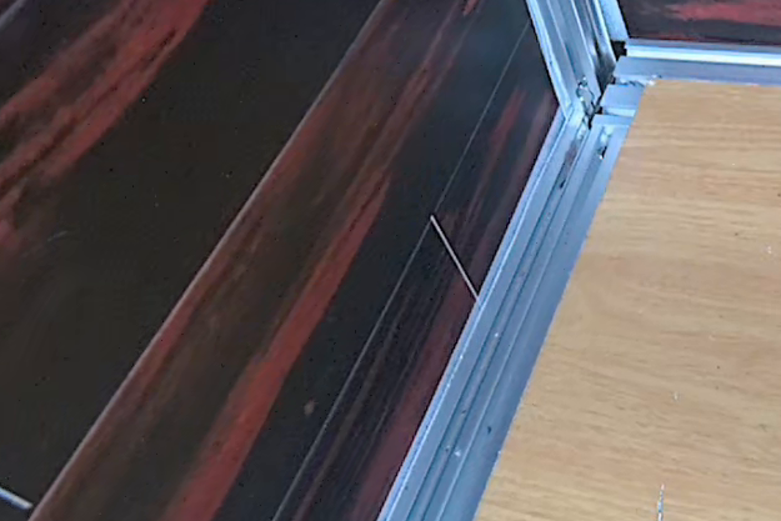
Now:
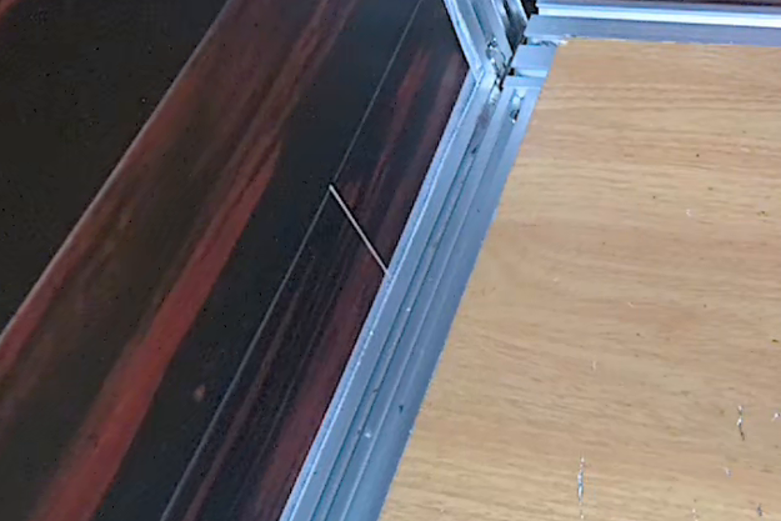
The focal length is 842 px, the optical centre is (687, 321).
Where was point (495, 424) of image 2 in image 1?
[578, 448]
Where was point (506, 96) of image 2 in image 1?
[594, 134]
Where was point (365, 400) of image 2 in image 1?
[454, 420]
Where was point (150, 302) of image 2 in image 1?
[271, 322]
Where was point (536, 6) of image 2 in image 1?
[625, 48]
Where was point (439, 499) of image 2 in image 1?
[524, 518]
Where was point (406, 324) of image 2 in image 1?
[495, 349]
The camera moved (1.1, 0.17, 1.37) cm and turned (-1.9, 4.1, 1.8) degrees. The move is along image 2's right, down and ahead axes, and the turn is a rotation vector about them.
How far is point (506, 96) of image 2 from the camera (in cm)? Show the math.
Same point in image 1: (594, 134)
Lens distortion: small, but non-square pixels can throw off triangulation
Depth by eye ≈ 56.8 cm
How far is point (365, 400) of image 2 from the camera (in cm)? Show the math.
Same point in image 1: (454, 420)
Lens distortion: small
Without the rotation = (454, 420) rotated by (1.9, -4.1, -1.8) degrees = (392, 402)
Disparity in x = 392 - 365 = 27 px
Pixels from centre = 392 - 687 = -295 px
Depth = (focal length · move right - pixels from centre · move ahead) / disparity = (842 · 1.1 - (-295) · 1.37) / 27 = (926.2 - (-404.15)) / 27 = 1330.35 / 27 = 49.3 cm
